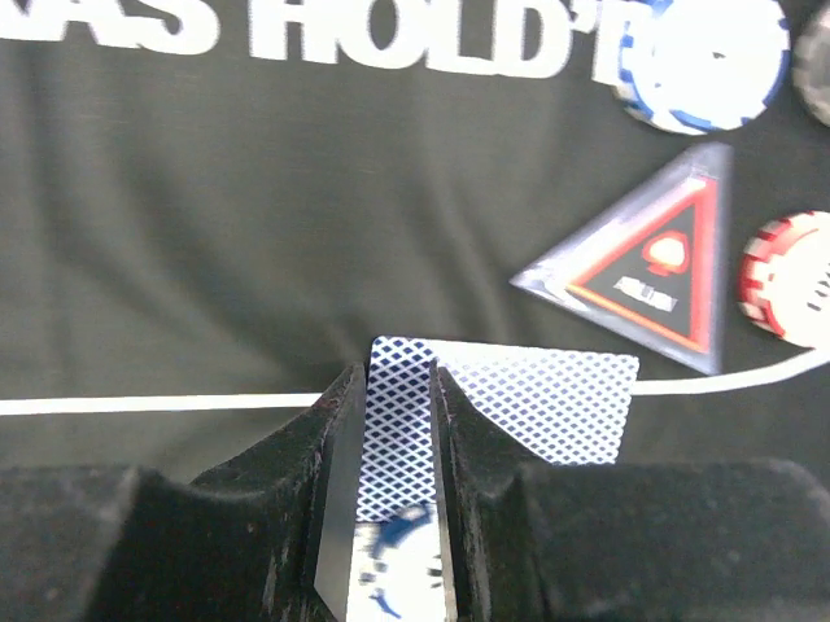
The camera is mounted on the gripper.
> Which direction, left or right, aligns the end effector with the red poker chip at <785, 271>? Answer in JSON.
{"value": "right"}
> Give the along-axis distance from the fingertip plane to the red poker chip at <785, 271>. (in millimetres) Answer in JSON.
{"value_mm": 33}
